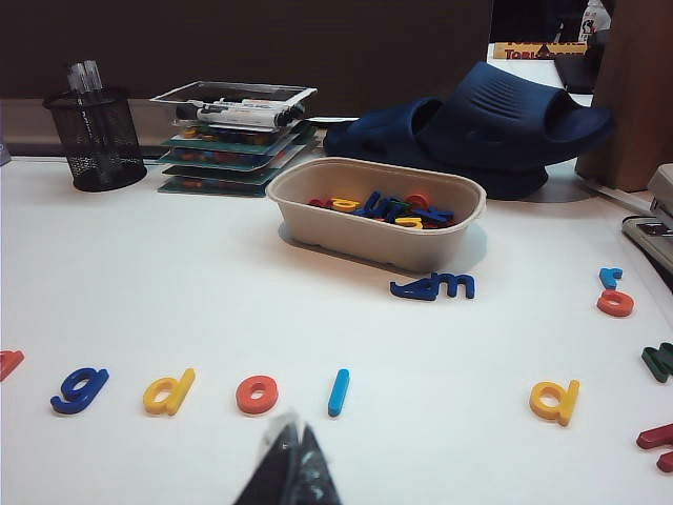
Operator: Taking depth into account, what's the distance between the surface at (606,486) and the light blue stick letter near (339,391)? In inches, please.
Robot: 5.6 in
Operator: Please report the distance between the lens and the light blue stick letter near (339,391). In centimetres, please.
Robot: 28.1 cm
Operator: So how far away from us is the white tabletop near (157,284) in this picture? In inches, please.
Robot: 15.4 in
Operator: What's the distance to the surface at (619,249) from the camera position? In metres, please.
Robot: 0.412 m
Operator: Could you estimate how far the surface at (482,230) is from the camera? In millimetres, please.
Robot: 448 mm
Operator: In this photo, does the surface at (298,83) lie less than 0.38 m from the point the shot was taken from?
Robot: No
